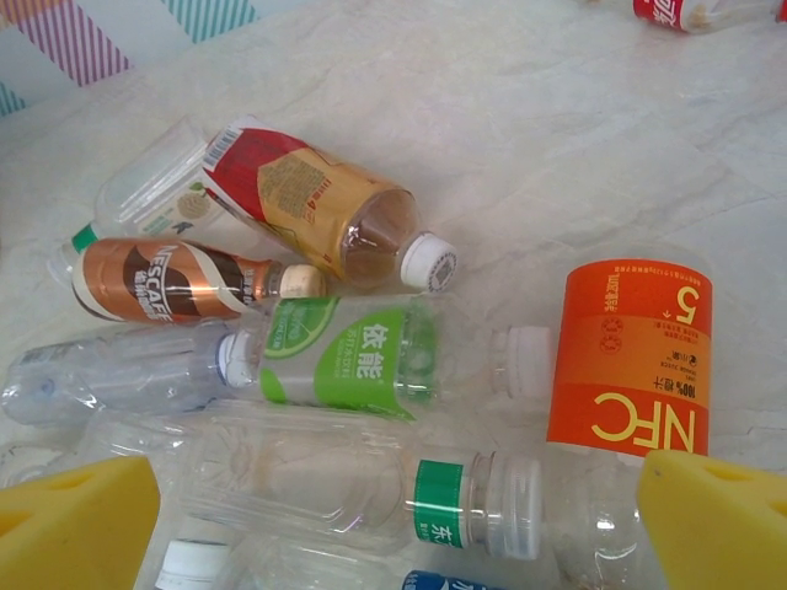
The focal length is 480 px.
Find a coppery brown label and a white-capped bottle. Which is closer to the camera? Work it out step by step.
Coppery brown label: pixel (156, 282), depth ≈ 29.7 cm
White-capped bottle: pixel (485, 503), depth ≈ 18.9 cm
Depths: 18.9 < 29.7
Closer to the camera: white-capped bottle
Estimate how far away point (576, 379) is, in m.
0.191
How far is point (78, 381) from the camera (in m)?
0.292
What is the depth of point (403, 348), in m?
0.218
